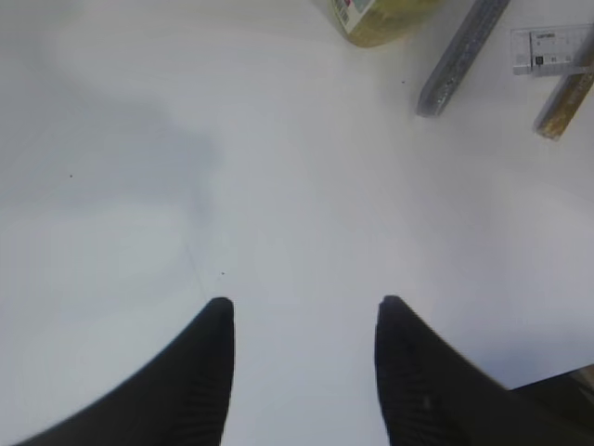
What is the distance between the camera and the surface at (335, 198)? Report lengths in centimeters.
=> The camera is 31 cm from the surface at (335, 198).
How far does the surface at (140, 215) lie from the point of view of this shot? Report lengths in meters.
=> Roughly 0.30 m from the viewpoint.
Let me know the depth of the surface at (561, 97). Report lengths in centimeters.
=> Around 31 cm.
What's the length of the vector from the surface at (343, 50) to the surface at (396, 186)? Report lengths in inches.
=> 4 in
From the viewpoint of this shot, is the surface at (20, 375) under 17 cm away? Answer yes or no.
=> No
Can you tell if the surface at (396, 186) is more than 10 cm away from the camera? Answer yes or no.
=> Yes
